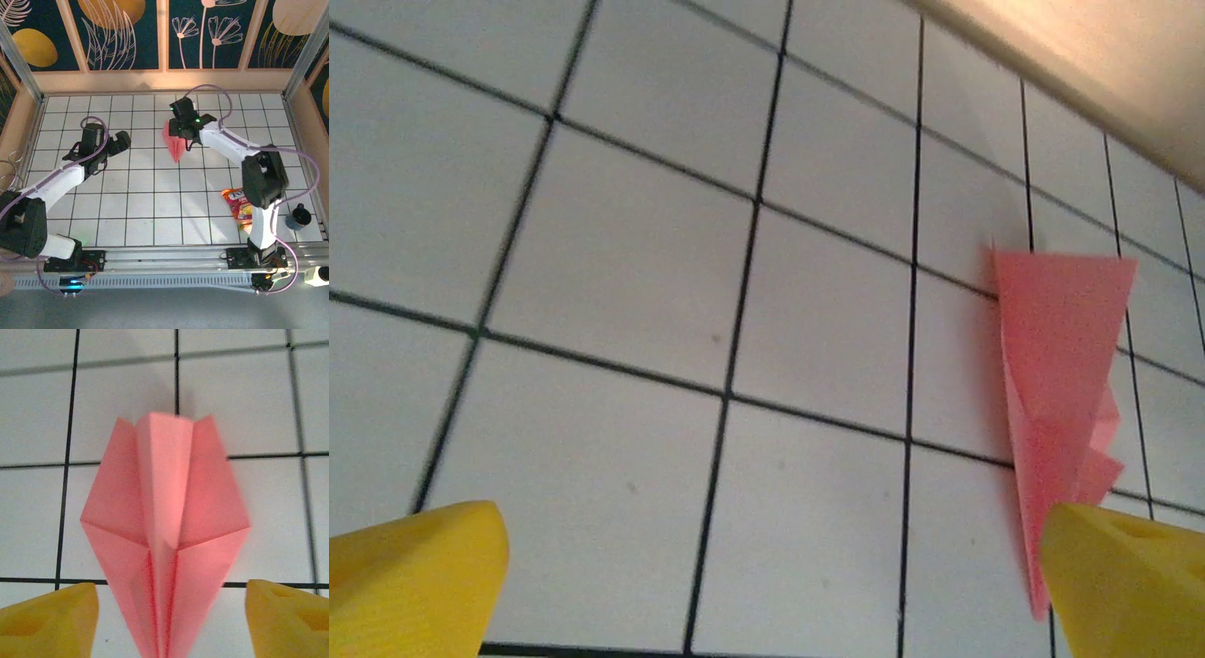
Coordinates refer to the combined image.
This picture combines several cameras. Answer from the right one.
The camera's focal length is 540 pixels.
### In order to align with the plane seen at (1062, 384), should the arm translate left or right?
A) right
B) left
A

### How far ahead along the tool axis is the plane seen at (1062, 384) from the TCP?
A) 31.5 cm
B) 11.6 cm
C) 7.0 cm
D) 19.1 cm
D

